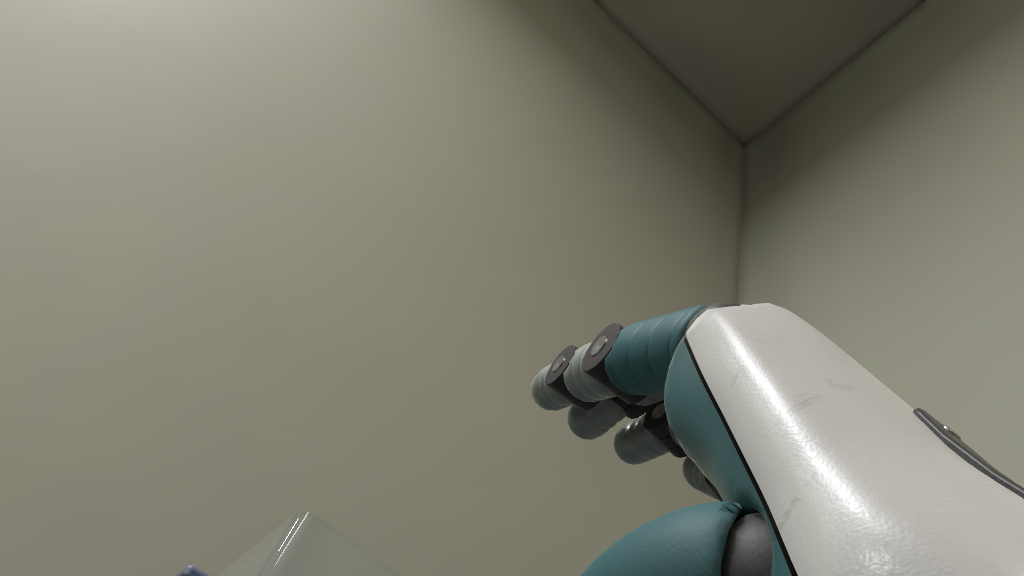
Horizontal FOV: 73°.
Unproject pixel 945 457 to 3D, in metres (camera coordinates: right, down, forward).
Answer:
(0.055, 0.021, 0.088)

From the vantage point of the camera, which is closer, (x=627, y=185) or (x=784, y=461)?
(x=784, y=461)

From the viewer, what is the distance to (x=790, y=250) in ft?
4.150

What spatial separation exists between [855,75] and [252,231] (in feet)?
4.579

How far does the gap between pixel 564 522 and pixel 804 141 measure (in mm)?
1140

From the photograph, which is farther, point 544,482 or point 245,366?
point 544,482

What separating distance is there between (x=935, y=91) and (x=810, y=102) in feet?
1.438

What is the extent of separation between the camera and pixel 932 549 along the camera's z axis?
7.1cm

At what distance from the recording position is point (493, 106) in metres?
1.124

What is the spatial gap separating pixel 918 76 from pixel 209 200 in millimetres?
1274

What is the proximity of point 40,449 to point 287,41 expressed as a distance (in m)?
0.589

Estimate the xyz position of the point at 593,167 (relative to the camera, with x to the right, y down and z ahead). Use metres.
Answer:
(0.143, -0.211, 1.225)

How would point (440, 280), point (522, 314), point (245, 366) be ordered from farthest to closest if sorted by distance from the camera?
1. point (522, 314)
2. point (440, 280)
3. point (245, 366)

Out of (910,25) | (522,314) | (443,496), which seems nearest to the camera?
(443,496)

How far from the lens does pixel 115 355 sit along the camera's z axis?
54.6 cm

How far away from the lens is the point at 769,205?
4.791 ft

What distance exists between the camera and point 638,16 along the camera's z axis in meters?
1.699

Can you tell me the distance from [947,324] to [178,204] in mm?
868

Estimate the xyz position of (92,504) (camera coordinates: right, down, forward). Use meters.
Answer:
(-0.289, 0.149, 0.482)

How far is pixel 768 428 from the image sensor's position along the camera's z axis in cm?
10.0

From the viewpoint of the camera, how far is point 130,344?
0.558 m

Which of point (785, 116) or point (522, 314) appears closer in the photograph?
point (522, 314)

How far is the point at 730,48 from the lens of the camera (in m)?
1.684
